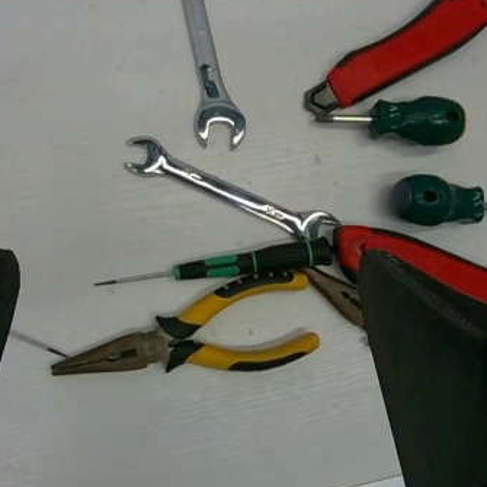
Input: Looking at the image, how far left or right of the fingertips is the yellow-handled pliers? Give it in inches.
Output: left by 0.7 inches
Input: Would the gripper still be short of the black-green screwdriver near (429, 121) after advancing 10 inches in the direction it points?
Output: no
Input: left or right of the gripper, the wrench near (307, 226)?
Output: right
Input: Is the tool tip left of the black-green screwdriver near (429, 121)?
Output: yes
